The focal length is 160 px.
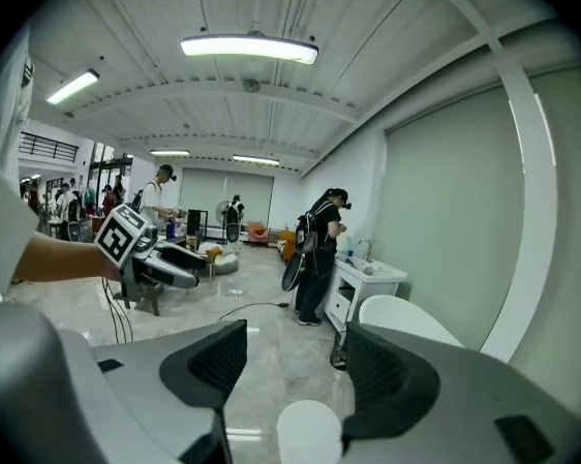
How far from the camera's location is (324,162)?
12.145 ft

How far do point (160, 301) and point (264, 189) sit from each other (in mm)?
4444

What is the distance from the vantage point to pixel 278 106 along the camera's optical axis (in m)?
2.224

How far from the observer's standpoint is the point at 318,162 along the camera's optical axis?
402.7cm

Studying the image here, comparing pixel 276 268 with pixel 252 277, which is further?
pixel 276 268

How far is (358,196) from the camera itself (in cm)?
215.3

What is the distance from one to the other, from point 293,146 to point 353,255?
3.106 meters

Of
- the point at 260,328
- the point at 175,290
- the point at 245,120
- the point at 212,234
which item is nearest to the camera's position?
the point at 260,328

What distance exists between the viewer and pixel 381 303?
95.9 cm

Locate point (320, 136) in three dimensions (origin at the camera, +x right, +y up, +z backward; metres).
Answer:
(0.623, 2.020, -3.022)

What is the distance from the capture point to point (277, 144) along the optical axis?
11.951 feet

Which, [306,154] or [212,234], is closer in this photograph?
[306,154]

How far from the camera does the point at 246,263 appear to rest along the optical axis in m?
3.429

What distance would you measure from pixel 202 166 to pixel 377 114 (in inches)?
201.15

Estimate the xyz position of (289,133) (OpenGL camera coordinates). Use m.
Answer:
(-0.026, 2.122, -3.108)

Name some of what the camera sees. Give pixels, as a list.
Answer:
- mat (307, 444)

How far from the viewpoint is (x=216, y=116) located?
250.4cm

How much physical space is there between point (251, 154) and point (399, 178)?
3872 millimetres
